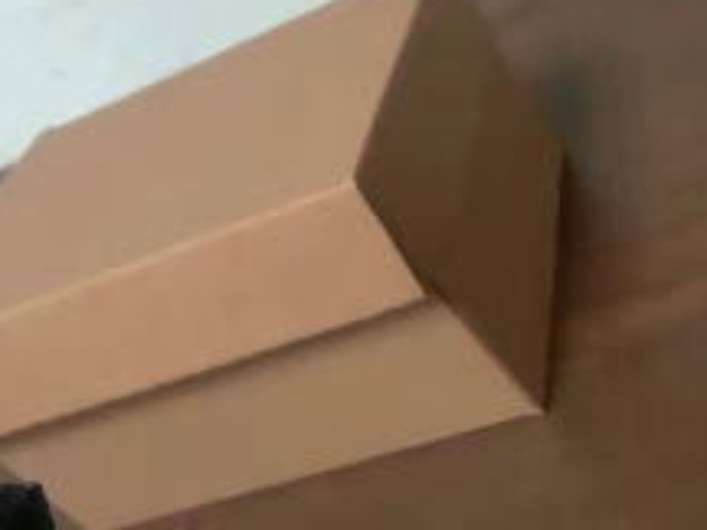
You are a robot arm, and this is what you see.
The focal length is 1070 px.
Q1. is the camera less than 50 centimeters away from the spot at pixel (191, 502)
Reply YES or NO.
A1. YES

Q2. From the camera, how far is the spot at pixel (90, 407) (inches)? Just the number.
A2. 14

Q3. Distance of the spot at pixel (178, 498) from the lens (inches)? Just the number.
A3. 16

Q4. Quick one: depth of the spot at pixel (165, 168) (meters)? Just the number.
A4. 0.35

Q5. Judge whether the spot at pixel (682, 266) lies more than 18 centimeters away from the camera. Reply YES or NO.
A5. YES

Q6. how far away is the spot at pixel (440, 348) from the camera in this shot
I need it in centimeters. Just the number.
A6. 31

